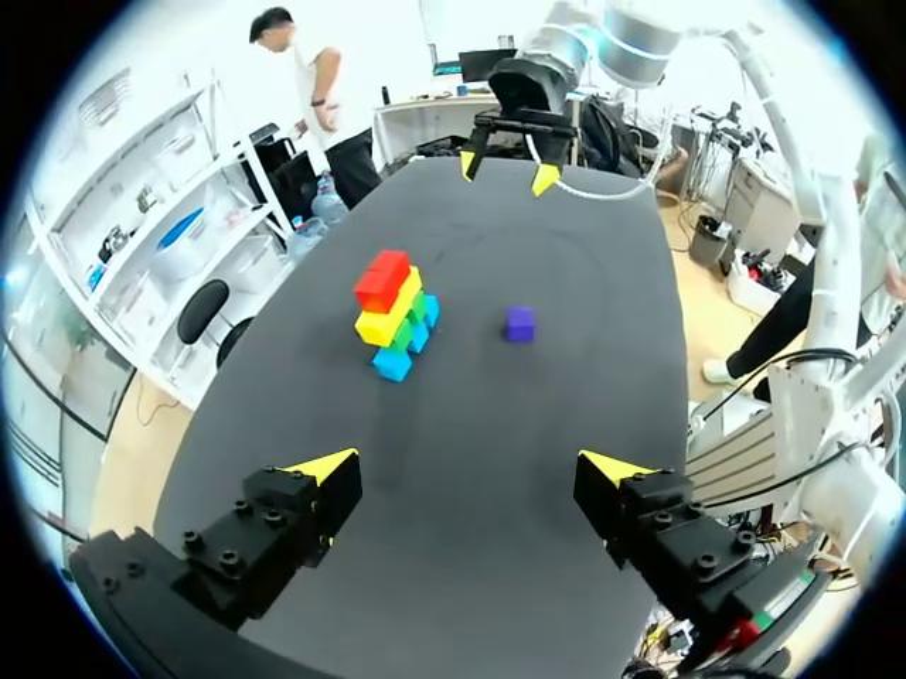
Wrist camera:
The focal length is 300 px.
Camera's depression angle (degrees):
53 degrees
